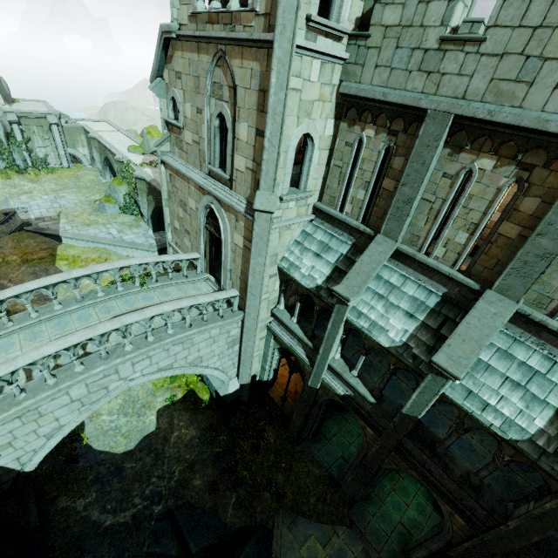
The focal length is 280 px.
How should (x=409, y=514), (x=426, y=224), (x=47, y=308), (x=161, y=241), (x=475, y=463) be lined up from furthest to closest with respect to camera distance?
(x=161, y=241) > (x=409, y=514) > (x=47, y=308) > (x=475, y=463) > (x=426, y=224)

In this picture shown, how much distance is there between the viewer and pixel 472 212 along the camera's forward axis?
22.6ft

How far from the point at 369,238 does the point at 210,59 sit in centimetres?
756

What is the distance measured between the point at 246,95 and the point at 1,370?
9.51m

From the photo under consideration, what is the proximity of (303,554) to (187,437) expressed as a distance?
6.72m

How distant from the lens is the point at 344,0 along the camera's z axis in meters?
7.00

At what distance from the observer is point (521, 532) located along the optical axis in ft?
22.0

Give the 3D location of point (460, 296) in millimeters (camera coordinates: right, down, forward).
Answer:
(4948, 463, 7594)

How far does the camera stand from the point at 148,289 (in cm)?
1153

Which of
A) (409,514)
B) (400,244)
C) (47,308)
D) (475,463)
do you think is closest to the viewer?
(400,244)

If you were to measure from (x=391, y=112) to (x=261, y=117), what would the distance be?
11.6 ft

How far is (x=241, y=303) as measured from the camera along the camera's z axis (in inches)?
458

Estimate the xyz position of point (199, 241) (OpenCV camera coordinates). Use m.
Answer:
(-3.66, -1.70, 12.79)

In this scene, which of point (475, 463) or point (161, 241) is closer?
point (475, 463)

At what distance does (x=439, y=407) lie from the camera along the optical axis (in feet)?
34.7

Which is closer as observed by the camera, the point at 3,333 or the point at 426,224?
the point at 426,224

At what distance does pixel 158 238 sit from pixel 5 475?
64.1 feet

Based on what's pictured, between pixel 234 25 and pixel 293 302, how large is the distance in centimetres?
1006

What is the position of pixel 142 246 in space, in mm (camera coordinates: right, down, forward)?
(-11531, -2763, 23578)

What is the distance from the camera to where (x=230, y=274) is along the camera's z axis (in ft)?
38.0

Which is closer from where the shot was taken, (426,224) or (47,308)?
(426,224)

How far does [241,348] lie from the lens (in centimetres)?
1234

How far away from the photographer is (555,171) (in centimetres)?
561
